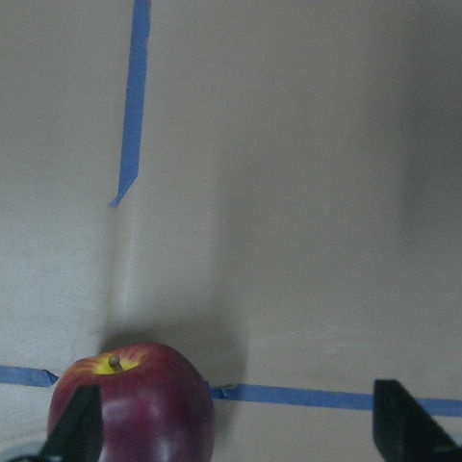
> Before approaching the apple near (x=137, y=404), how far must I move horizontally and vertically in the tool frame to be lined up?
4.0 centimetres left; 2.3 centimetres down
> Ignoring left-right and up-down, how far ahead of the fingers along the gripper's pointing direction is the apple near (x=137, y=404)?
3.4 centimetres
